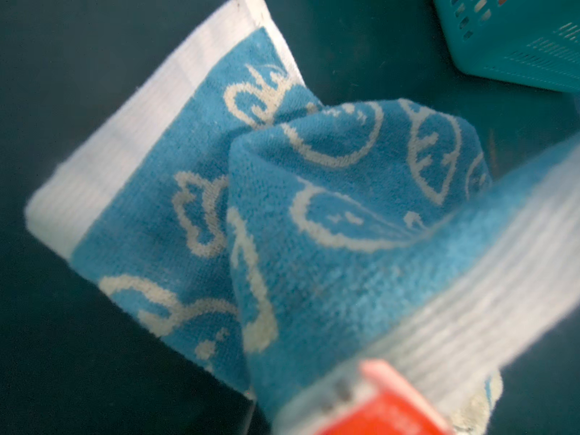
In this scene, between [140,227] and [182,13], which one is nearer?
[140,227]

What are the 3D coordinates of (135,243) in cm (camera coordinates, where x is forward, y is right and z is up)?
(8.1, -5.3, -0.8)

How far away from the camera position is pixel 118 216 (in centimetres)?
8.1

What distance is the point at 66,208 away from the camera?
0.08 metres

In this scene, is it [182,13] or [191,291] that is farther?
[182,13]

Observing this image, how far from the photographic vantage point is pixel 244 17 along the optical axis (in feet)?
0.38

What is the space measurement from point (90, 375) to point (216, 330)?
4.2 cm

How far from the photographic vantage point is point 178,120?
9.5cm

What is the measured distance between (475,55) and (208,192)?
0.784ft

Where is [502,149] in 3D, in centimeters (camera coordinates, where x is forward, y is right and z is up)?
(23.7, 19.6, 5.9)

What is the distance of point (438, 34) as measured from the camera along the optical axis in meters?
0.23

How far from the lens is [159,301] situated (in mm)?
81

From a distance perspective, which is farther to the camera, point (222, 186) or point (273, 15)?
point (273, 15)

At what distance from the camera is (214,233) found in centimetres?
9.0

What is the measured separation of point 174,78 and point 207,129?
24 millimetres

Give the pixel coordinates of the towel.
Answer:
[312,226]

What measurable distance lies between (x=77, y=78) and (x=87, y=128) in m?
0.02

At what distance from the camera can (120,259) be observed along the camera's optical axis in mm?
79

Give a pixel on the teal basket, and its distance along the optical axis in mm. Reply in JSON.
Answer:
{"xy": [538, 45], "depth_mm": 191}
